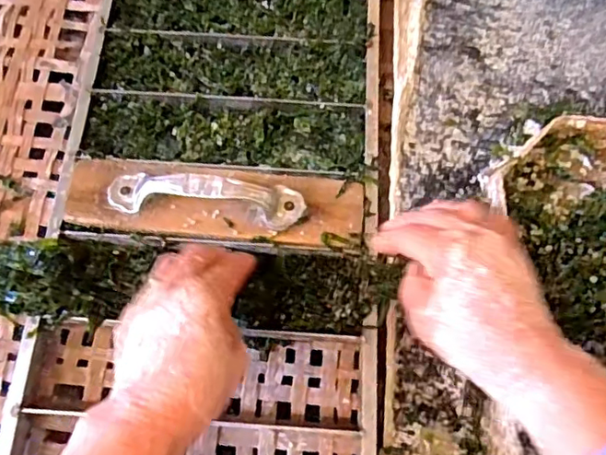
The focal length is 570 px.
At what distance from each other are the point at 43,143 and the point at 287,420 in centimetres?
29.9

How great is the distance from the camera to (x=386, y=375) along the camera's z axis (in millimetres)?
389

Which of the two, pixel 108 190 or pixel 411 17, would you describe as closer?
pixel 108 190

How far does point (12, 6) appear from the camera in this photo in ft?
1.759

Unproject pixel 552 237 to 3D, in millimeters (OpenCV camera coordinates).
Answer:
(178, 7, 411)

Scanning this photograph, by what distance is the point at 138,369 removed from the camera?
0.308 m

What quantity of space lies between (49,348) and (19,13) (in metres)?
0.319

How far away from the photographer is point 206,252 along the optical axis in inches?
14.21

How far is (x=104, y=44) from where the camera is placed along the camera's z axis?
0.494 m

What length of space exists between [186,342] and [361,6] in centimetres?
35.2

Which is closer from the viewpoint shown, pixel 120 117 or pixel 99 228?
pixel 99 228

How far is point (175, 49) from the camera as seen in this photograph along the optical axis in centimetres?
50.1

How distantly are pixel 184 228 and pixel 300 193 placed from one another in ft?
0.293

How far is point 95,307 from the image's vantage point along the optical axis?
0.406 m

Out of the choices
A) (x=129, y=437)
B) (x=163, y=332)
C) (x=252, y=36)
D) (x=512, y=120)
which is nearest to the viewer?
(x=129, y=437)

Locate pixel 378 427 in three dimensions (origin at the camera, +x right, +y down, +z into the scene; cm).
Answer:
(4.9, 13.2, 37.8)

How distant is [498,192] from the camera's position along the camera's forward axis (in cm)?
41.3

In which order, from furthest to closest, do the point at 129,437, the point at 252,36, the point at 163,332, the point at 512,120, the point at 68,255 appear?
1. the point at 252,36
2. the point at 512,120
3. the point at 68,255
4. the point at 163,332
5. the point at 129,437

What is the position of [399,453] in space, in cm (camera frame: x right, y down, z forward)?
(6.2, 14.5, 36.7)

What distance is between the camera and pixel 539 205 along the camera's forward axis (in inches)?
16.54

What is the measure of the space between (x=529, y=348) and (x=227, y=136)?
288mm

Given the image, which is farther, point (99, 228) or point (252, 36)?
point (252, 36)

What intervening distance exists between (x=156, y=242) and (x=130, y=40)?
19.2cm
